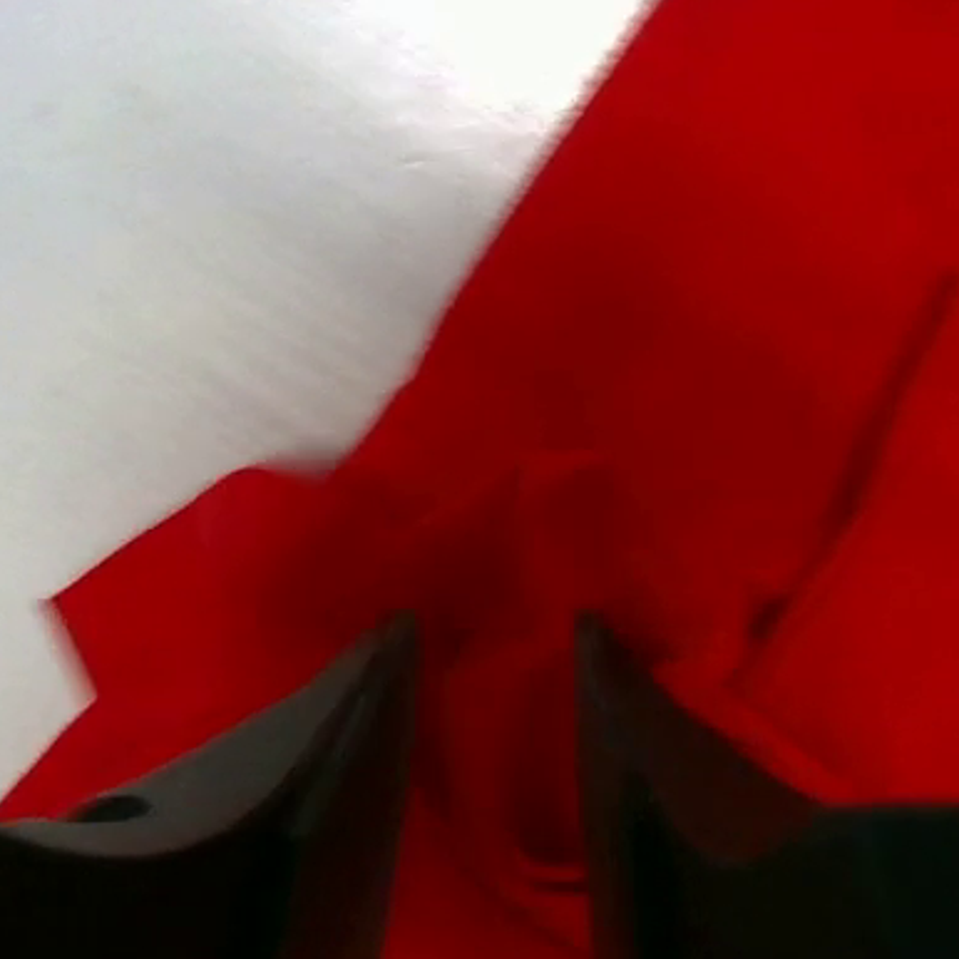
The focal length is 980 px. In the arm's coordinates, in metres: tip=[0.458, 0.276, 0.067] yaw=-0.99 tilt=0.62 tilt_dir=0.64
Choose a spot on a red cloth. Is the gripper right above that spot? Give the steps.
Red cloth: pixel (885, 361)
Where the gripper would land: (506, 580)
Offset right in the image ≈ 0.066 m
Offset up in the image ≈ 0.039 m
Image right, in the arm's axes = (cos(yaw), sin(yaw)) = (cos(-0.99), sin(-0.99)) = (0.549, -0.836)
Image up, in the arm's axes = (-sin(yaw), cos(yaw)) = (0.836, 0.549)
Move = offset right × image right + offset up × image up = 0.066 × (0.549, -0.836) + 0.039 × (0.836, 0.549) = (0.069, -0.034) m
Goal = tip + move = (0.458, 0.276) + (0.069, -0.034) = (0.527, 0.242) m
Distance to move = √(0.069² + (-0.034)²) = 0.077 m
Lined up (within 0.02 m)? 0.077 ≥ 0.02, so no
